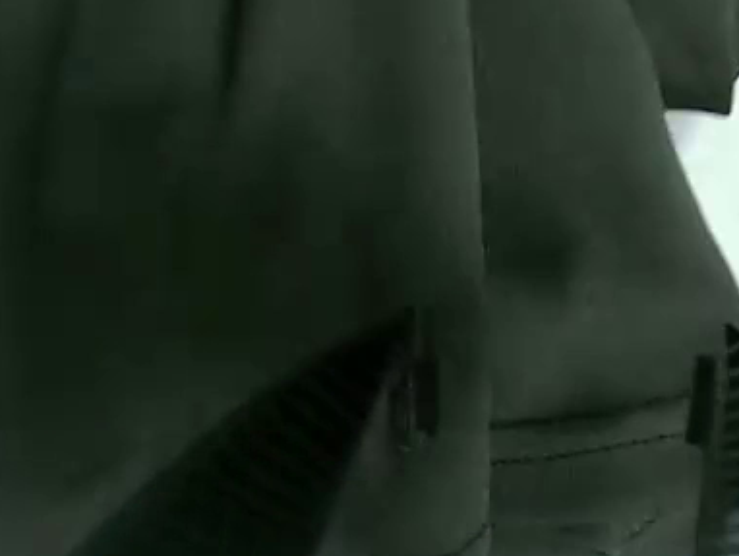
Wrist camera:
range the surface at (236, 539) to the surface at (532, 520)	3.2 inches
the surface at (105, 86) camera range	6.2 inches
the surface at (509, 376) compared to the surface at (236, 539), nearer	the surface at (236, 539)
